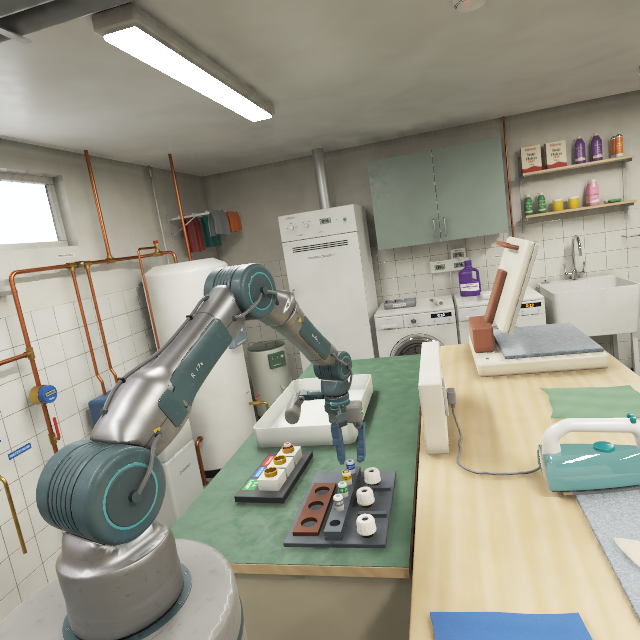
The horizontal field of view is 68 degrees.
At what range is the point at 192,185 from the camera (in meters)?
4.211

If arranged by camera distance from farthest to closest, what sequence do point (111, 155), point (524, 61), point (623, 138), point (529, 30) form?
point (623, 138) > point (111, 155) > point (524, 61) > point (529, 30)

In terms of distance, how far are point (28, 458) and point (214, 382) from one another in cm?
114.2

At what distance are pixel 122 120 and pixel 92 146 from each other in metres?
0.526

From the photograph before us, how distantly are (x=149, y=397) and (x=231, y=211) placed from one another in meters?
3.629

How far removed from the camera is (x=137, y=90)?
1.990 meters

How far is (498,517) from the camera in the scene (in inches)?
38.66

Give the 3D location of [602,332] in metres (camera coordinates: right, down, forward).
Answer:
(1.995, 0.088, 3.375)

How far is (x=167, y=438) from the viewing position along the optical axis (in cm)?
69.2

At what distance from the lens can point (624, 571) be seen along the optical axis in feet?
2.567

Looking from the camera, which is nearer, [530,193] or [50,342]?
[50,342]

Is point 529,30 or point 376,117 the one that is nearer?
point 529,30

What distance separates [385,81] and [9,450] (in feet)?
8.287

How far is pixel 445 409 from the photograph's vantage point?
1.301m

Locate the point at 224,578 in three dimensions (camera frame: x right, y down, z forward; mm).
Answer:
(-139, 377, 696)

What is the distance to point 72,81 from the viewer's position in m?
1.795

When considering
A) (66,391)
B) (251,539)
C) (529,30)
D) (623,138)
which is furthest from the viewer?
(623,138)

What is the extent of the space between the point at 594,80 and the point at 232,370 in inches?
117.93

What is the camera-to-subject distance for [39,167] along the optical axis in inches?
101.12

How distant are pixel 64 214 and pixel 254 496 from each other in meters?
2.296

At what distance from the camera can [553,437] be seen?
40.54 inches

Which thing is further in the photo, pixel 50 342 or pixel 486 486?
pixel 50 342

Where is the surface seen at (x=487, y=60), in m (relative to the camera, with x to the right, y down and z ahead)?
(0.807, -1.250, 2.302)
